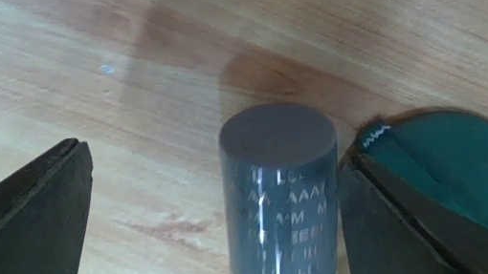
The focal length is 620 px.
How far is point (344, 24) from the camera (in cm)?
15.8
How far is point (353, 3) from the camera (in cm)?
15.6
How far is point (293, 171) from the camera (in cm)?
14.4
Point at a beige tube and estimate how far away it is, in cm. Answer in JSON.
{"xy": [277, 222], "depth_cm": 14.9}
